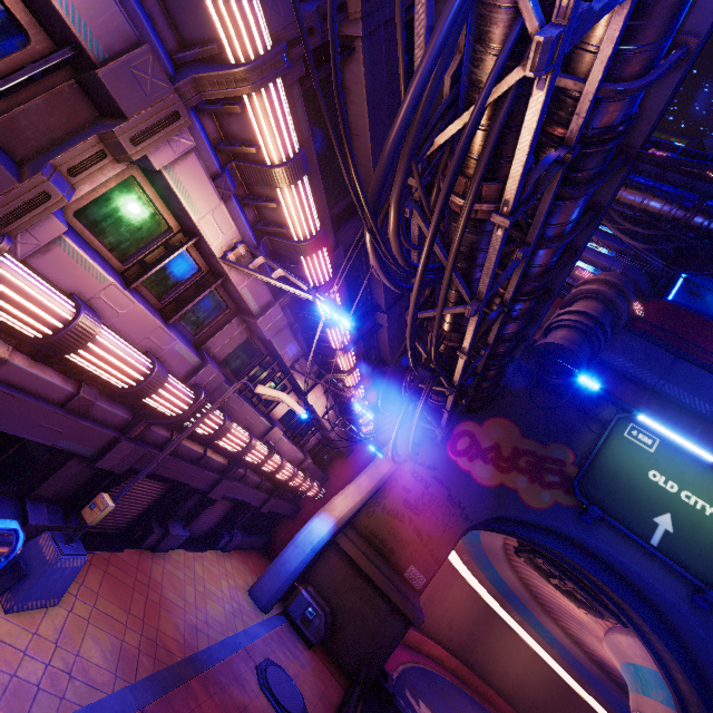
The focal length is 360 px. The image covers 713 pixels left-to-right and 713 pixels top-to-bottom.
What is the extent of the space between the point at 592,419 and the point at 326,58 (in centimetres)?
2061

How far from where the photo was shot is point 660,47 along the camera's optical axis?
5816 mm

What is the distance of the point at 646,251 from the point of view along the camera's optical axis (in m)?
36.3

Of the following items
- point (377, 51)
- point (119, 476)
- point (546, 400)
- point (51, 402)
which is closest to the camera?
point (51, 402)

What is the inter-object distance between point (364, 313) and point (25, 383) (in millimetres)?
10597

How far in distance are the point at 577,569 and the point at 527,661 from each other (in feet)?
110

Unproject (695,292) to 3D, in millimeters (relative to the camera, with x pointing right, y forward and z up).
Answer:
(32978, 34656, 6227)

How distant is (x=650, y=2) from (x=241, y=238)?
7.60 meters

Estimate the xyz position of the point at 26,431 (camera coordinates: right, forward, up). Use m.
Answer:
(-5.85, 6.31, -1.33)

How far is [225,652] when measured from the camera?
10.3 m

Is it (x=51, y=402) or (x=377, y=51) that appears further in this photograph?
(x=377, y=51)

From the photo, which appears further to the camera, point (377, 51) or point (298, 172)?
point (377, 51)

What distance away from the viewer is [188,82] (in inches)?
206

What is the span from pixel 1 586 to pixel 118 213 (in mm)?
7074

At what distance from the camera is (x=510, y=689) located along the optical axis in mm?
41438

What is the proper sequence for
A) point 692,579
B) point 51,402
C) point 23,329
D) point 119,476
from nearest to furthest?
point 23,329, point 51,402, point 119,476, point 692,579

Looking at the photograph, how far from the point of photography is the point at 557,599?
1329 inches

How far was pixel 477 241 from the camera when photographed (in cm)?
748

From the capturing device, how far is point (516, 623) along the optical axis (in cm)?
4228

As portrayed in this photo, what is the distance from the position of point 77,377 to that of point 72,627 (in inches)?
201

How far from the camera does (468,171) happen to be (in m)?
6.31

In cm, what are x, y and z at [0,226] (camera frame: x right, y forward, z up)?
(-429, 430, 156)

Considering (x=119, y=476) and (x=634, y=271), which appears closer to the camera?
(x=119, y=476)
